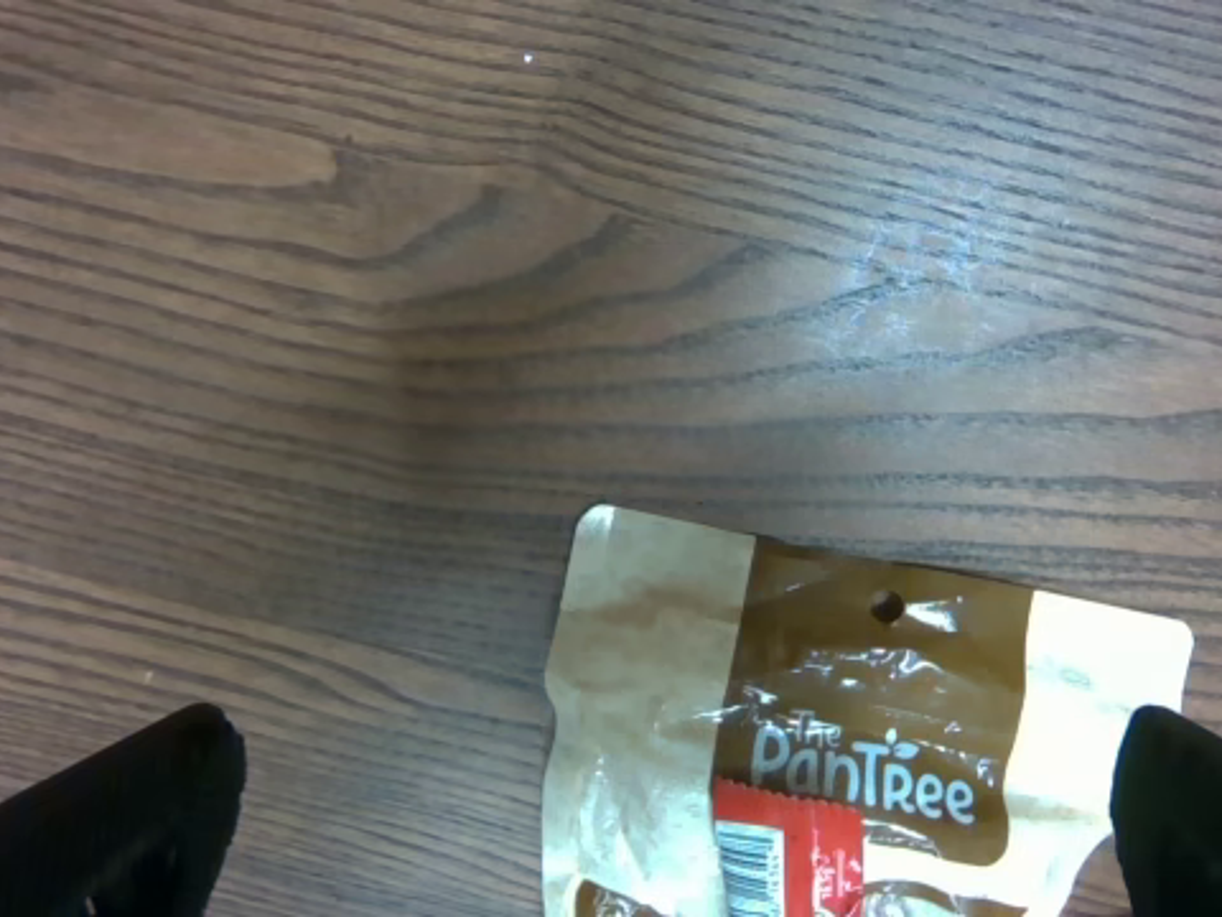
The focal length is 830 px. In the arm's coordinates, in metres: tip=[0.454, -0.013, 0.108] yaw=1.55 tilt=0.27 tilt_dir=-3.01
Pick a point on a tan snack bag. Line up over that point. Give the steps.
Tan snack bag: pixel (907, 691)
Going straight down, the gripper lands at: (681, 515)
Gap right in the image ≈ 0.054 m
Gap up in the image ≈ -0.038 m
Image right, in the arm's axes = (cos(yaw), sin(yaw)) = (cos(1.55), sin(1.55)) = (0.021, 1.000)
Image up, in the arm's axes = (-sin(yaw), cos(yaw)) = (-1.000, 0.021)
Move = gap right * image right + gap up * image up = 0.054 * (0.021, 1.000) + (-0.038) * (-1.000, 0.021) = (0.039, 0.053) m
New position = tip + move = (0.454, -0.013) + (0.039, 0.053) = (0.493, 0.040) m
Length of the move = sqrt(0.039^2 + 0.053^2) = 0.066 m
Lined up already (within 0.02 m)? 0.066 >= 0.02, so no
